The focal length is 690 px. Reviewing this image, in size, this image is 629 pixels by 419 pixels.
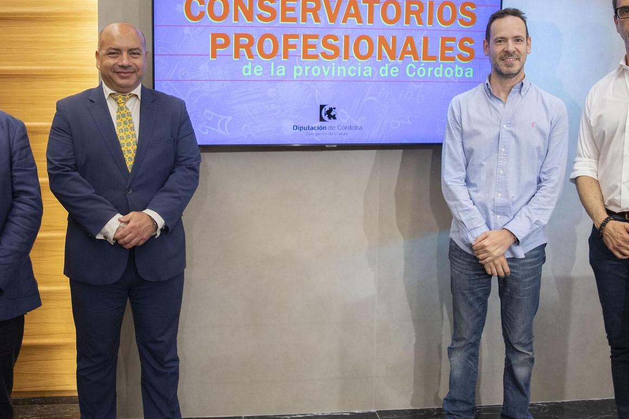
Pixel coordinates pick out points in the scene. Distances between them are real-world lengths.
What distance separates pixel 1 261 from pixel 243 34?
1.48m

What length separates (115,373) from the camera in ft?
10.1

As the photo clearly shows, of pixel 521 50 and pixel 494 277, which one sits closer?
pixel 521 50

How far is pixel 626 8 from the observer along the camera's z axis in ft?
8.79

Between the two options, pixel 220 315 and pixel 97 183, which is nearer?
pixel 97 183

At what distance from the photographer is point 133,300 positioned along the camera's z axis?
2911mm

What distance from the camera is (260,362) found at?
11.4 feet

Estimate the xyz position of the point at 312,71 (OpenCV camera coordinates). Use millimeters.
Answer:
(-9, -657, 3241)

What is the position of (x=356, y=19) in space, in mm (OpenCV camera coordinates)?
(199, -903, 3236)

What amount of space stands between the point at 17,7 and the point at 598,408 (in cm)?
367

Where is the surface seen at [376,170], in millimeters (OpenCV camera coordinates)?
(307, -198, 3445)

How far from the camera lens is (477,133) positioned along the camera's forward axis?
3017mm

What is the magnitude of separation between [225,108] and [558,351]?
2.15 meters

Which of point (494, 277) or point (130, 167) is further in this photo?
point (494, 277)

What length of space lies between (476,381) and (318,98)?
1581 mm

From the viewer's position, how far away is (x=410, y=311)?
357 centimetres

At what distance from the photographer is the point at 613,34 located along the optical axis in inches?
140

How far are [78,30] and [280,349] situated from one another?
6.51ft

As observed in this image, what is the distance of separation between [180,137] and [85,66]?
3.52 feet

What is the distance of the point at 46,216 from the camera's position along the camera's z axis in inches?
145

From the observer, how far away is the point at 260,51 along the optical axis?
3177 millimetres
